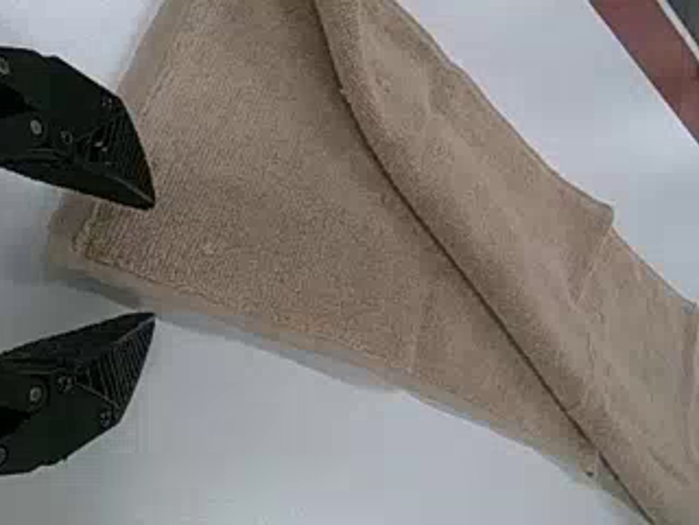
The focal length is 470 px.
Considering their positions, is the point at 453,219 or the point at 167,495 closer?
the point at 167,495

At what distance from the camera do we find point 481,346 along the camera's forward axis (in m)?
0.313

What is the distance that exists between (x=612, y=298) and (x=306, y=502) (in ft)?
1.032

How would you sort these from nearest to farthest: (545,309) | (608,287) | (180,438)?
(180,438) → (545,309) → (608,287)

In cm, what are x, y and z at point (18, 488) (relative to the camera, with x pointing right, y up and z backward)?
(-12.1, -8.3, -16.5)

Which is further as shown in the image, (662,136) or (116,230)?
(662,136)

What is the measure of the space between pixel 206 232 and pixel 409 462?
0.564 ft

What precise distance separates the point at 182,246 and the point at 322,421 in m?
0.113

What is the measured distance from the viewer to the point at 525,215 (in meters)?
0.351

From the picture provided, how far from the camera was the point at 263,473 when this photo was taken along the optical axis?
22.1cm

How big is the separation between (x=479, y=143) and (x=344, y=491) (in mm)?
236

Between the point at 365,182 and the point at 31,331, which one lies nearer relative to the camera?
the point at 31,331

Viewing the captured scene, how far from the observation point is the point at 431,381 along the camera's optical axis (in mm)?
287

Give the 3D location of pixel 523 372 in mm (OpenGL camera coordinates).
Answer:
(119, -76, -333)

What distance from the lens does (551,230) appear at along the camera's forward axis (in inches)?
14.53

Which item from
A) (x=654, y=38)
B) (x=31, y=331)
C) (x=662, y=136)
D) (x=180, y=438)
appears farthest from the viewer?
(x=654, y=38)

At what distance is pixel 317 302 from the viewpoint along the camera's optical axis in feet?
0.813

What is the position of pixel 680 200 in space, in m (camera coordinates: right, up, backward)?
(0.356, 0.067, -0.529)

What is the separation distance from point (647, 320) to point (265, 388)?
1.244ft

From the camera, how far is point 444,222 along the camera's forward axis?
0.945 ft

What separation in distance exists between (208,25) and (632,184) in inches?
16.50

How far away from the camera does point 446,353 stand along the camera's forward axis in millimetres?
296

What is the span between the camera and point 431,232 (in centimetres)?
29.7
